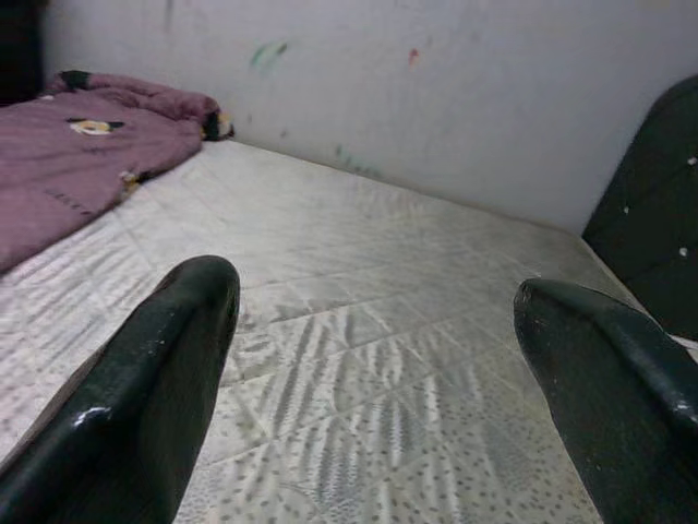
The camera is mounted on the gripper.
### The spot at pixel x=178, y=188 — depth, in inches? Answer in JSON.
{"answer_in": 40.8}

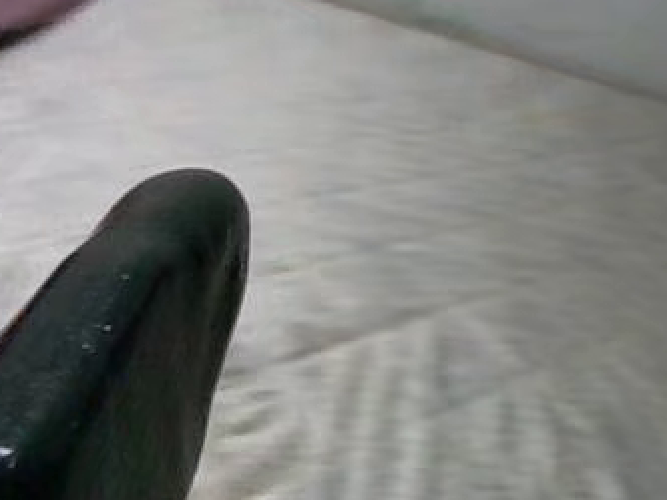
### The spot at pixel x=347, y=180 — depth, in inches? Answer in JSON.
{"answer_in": 34.7}

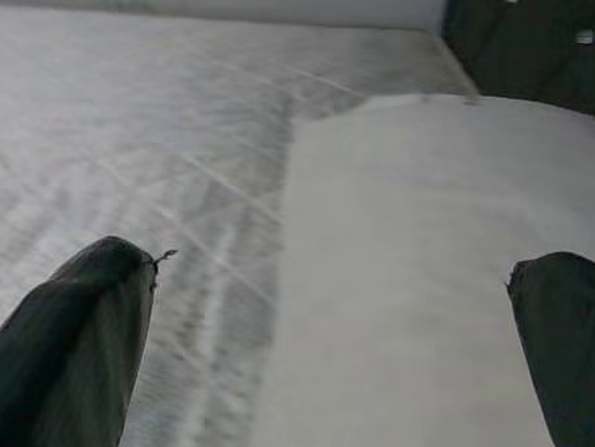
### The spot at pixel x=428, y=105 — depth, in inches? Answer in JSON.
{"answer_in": 21.5}

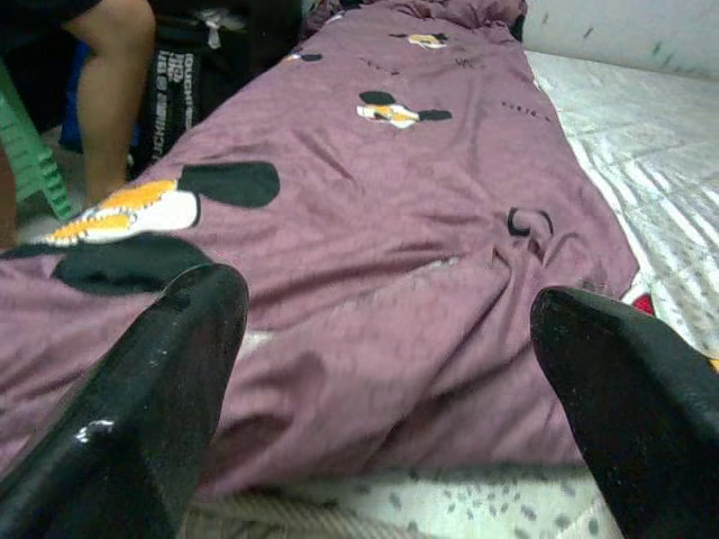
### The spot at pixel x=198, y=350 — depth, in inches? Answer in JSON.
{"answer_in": 2.9}

